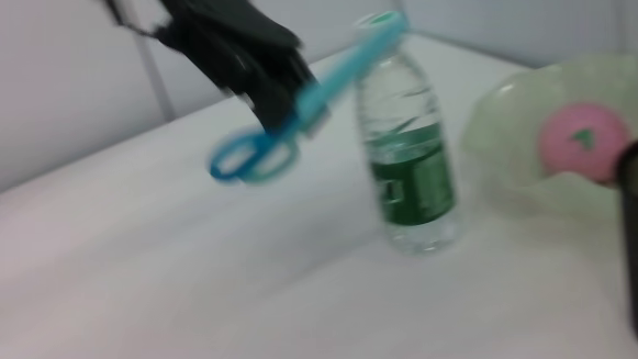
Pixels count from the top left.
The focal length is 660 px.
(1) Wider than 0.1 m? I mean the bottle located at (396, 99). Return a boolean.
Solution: false
